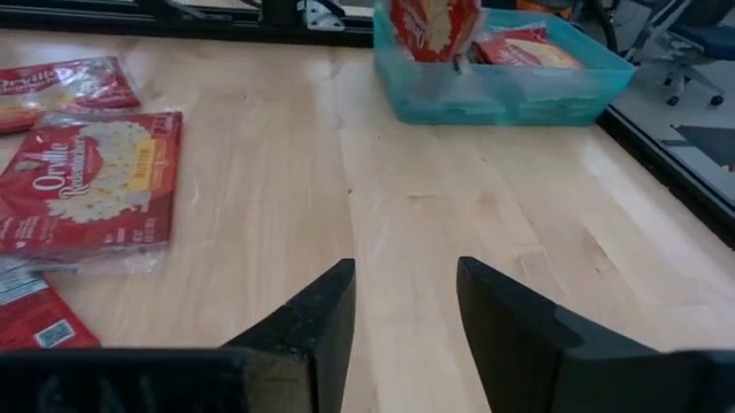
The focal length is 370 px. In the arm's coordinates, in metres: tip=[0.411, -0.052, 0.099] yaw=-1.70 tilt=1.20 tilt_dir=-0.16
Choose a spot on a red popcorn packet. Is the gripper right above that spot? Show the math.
Red popcorn packet: pixel (87, 84)
Going straight down, the gripper lands at: (371, 410)
Offset right in the picture ~ -0.269 m
Offset up in the picture ~ 0.265 m
Picture right, in the arm's axes = (cos(yaw), sin(yaw)) = (cos(-1.70), sin(-1.70)) = (-0.129, -0.992)
Picture up, in the arm's axes = (-sin(yaw), cos(yaw)) = (0.992, -0.129)
Move = offset right * picture right + offset up * picture up = -0.269 * (-0.129, -0.992) + 0.265 * (0.992, -0.129) = (0.298, 0.233) m
New position = tip + move = (0.411, -0.052) + (0.298, 0.233) = (0.709, 0.181) m
Length of the move = sqrt(0.298**2 + 0.233**2) = 0.378 m
Lined up (within 0.02 m)? 0.378 >= 0.02, so no
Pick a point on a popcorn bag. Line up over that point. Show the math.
Popcorn bag: pixel (87, 178)
Going straight down, the gripper lands at: (371, 410)
Offset right in the picture ~ -0.200 m
Offset up in the picture ~ 0.134 m
Picture right, in the arm's axes = (cos(yaw), sin(yaw)) = (cos(-1.70), sin(-1.70)) = (-0.129, -0.992)
Picture up, in the arm's axes = (-sin(yaw), cos(yaw)) = (0.992, -0.129)
Move = offset right * picture right + offset up * picture up = -0.200 * (-0.129, -0.992) + 0.134 * (0.992, -0.129) = (0.159, 0.181) m
New position = tip + move = (0.411, -0.052) + (0.159, 0.181) = (0.570, 0.129) m
Length of the move = sqrt(0.159**2 + 0.181**2) = 0.241 m
Lined up to begin with (within 0.02 m)? 0.241 >= 0.02, so no
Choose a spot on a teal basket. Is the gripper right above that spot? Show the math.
Teal basket: pixel (496, 95)
Going straight down, the gripper lands at: (371, 410)
Offset right in the picture ~ 0.117 m
Offset up in the picture ~ 0.268 m
Picture right, in the arm's axes = (cos(yaw), sin(yaw)) = (cos(-1.70), sin(-1.70)) = (-0.129, -0.992)
Picture up, in the arm's axes = (-sin(yaw), cos(yaw)) = (0.992, -0.129)
Move = offset right * picture right + offset up * picture up = 0.117 * (-0.129, -0.992) + 0.268 * (0.992, -0.129) = (0.251, -0.151) m
New position = tip + move = (0.411, -0.052) + (0.251, -0.151) = (0.662, -0.203) m
Length of the move = sqrt(0.251**2 + (-0.151)**2) = 0.293 m
Lined up (within 0.02 m)? 0.293 >= 0.02, so no
